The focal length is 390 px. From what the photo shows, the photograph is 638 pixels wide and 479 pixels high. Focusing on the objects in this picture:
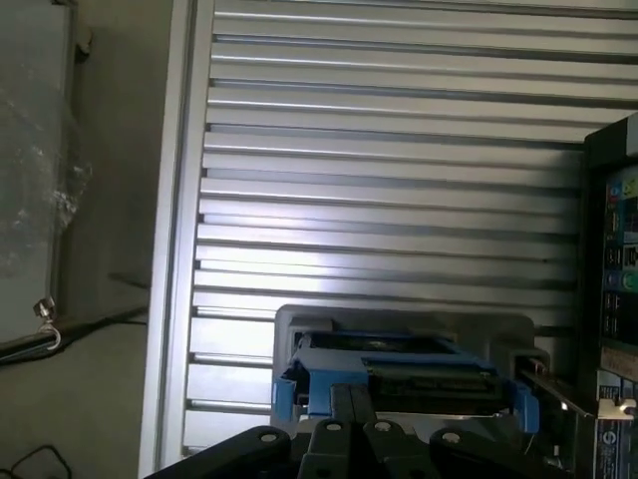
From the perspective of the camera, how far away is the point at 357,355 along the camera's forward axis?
0.21 m

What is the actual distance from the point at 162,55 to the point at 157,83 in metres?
0.09

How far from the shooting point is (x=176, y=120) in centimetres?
34.2

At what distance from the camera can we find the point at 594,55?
33.6 centimetres

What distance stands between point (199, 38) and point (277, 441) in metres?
0.35

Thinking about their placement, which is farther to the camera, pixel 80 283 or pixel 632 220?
pixel 80 283

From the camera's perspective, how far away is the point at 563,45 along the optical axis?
1.100 feet

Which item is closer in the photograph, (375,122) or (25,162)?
(375,122)

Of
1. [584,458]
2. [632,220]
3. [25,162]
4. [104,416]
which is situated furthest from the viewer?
[104,416]

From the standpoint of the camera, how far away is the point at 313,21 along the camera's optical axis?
13.57 inches

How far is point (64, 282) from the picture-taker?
118.3 centimetres

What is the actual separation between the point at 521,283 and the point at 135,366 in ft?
3.73

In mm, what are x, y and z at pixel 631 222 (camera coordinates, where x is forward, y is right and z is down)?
(284, 229, -16)

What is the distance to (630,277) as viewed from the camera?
28.3cm

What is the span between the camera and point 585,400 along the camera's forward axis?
0.22 m

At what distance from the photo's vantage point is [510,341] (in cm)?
31.4

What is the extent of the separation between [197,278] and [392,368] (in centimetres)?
20.4

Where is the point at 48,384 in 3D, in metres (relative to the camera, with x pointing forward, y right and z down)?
(1.162, -0.809, 0.421)

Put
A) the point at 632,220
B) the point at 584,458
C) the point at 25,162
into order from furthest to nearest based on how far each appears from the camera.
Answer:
1. the point at 25,162
2. the point at 584,458
3. the point at 632,220

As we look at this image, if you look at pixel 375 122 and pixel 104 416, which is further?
pixel 104 416

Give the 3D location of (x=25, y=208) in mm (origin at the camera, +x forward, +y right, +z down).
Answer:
(1033, -780, -96)

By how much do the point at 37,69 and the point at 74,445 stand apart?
1105 mm

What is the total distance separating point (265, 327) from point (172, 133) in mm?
187
